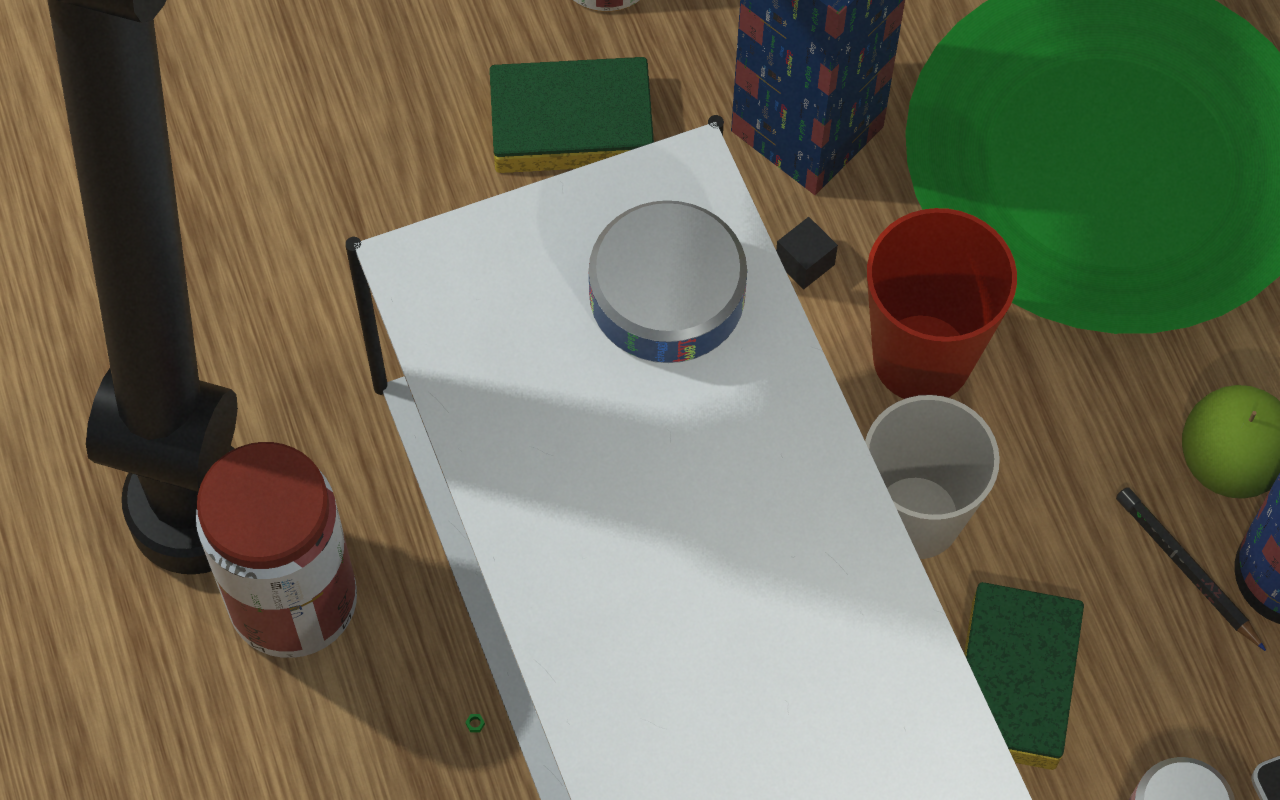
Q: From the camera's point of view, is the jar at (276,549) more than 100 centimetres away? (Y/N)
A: Y
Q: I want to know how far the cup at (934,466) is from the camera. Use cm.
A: 161
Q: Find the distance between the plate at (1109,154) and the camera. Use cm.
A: 172
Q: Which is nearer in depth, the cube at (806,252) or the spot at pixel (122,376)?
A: spot at pixel (122,376)
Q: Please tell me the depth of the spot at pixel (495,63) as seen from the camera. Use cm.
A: 175
